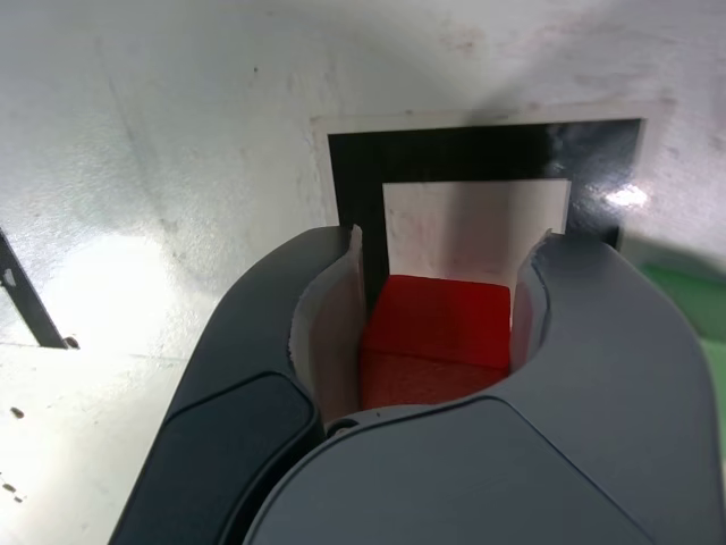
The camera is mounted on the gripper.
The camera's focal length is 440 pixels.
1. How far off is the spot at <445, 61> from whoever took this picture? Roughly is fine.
About 132 millimetres
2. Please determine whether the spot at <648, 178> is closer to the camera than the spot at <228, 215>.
Yes
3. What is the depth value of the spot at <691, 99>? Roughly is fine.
About 123 millimetres
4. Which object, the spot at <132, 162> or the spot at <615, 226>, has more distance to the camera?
The spot at <132, 162>
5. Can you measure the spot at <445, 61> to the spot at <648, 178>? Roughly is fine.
About 72 millimetres
